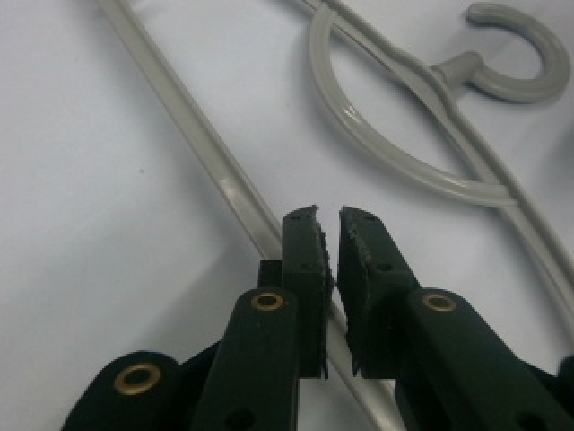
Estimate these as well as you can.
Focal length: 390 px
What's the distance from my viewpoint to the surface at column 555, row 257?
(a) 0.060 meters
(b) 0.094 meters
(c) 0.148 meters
(c) 0.148 meters

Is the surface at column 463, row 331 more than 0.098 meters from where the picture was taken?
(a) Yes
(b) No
(b) No

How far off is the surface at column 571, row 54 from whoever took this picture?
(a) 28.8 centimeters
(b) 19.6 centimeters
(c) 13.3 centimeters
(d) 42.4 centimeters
(b) 19.6 centimeters

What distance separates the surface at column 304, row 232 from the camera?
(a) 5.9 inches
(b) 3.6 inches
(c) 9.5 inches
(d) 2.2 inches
(b) 3.6 inches

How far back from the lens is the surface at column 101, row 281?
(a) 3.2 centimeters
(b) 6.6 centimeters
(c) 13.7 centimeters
(c) 13.7 centimeters

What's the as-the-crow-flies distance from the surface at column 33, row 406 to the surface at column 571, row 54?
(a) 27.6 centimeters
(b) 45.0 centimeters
(a) 27.6 centimeters

